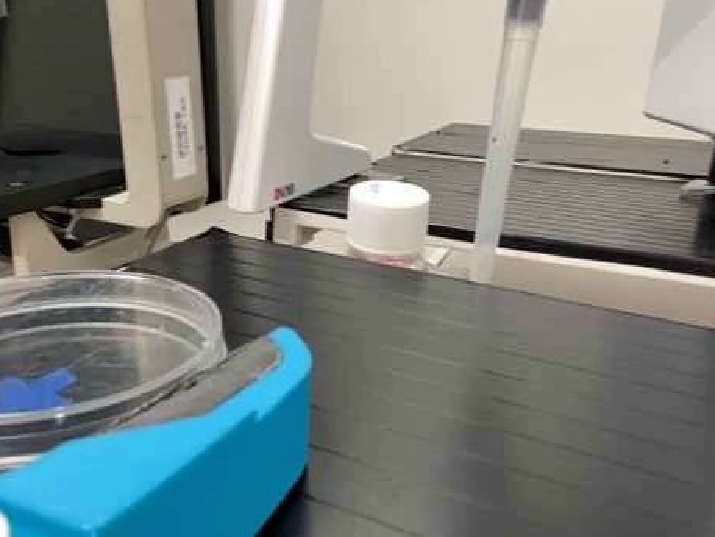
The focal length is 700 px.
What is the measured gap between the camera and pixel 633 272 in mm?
375

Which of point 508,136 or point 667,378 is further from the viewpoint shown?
point 508,136

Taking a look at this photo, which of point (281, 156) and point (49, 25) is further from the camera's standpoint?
point (49, 25)

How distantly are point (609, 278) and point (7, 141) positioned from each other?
408 millimetres

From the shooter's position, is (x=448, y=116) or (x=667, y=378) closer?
(x=667, y=378)

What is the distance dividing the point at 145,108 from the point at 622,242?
267 millimetres

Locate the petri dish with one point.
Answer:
(44, 359)

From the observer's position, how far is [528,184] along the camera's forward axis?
57.0cm

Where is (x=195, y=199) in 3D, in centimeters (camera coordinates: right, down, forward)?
(-9.6, -4.1, 41.9)

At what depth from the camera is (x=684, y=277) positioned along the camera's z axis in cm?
36.7

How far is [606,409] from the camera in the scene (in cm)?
20.7

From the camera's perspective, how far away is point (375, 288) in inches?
11.69

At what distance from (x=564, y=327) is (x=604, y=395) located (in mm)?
52

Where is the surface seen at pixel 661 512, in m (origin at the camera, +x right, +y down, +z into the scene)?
(0.070, 0.056, 0.162)

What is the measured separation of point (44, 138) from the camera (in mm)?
517

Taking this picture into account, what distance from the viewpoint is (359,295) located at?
0.945 feet

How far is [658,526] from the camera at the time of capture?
15.7 centimetres

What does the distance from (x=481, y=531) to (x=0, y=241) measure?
0.38 meters
